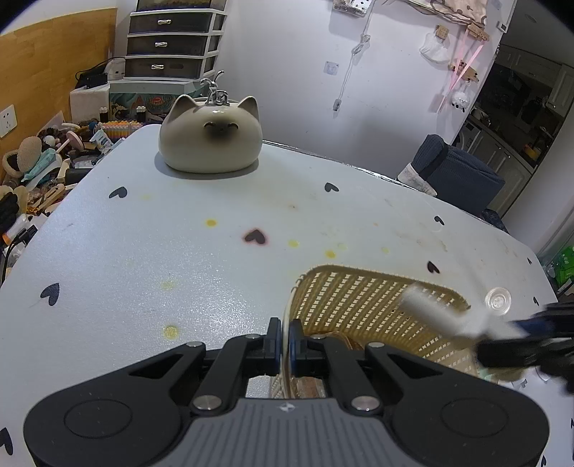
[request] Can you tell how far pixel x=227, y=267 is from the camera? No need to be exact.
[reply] Pixel x=227, y=267 has a depth from the camera of 30 centimetres.
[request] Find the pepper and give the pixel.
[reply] I can't spot any pepper.
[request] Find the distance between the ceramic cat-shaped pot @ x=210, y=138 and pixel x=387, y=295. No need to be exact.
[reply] As the crow flies, the ceramic cat-shaped pot @ x=210, y=138 to pixel x=387, y=295 is 32 centimetres.
